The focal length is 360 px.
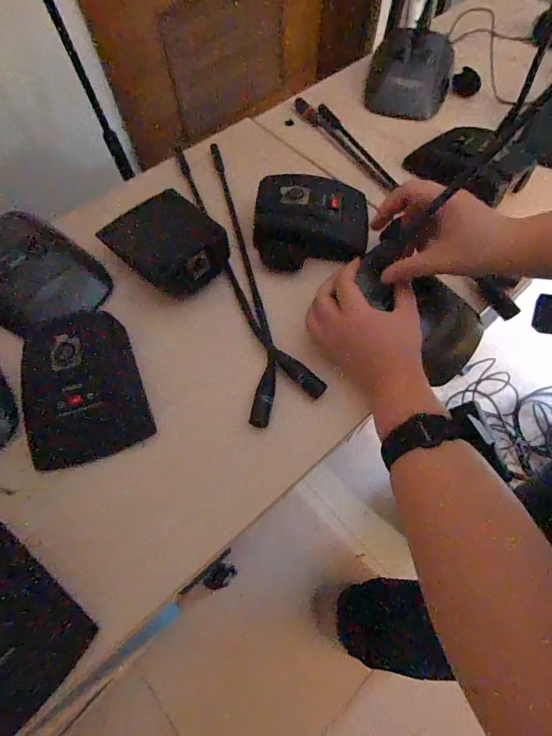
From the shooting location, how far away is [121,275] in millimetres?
414

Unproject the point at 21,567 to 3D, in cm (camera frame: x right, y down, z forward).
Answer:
(-20.3, 15.9, 28.9)

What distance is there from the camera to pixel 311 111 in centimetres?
53.5

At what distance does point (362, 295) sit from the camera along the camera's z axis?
34.4cm

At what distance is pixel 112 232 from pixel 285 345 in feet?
0.81

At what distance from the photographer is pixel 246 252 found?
42.6 centimetres

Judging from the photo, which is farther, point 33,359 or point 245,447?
point 33,359

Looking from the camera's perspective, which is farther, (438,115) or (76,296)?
(438,115)

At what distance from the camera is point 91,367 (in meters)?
0.38

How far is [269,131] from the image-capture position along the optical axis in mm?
534

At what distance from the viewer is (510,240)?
0.31m

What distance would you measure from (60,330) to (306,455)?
29.5 cm

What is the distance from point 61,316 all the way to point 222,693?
373 mm

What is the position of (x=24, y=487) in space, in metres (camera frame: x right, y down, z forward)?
(-0.226, 0.107, 0.325)

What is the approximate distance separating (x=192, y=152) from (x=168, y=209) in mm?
145

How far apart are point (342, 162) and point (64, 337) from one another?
421mm

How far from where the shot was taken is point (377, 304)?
342 mm

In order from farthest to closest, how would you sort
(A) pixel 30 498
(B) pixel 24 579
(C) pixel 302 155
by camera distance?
1. (C) pixel 302 155
2. (A) pixel 30 498
3. (B) pixel 24 579

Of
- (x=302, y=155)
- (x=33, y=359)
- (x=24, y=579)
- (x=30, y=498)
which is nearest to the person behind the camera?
(x=24, y=579)

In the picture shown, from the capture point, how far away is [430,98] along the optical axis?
54.6 centimetres

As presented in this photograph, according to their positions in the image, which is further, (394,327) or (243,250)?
(243,250)

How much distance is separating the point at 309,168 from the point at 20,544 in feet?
1.77

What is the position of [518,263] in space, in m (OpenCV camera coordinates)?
(0.209, -0.090, 0.312)
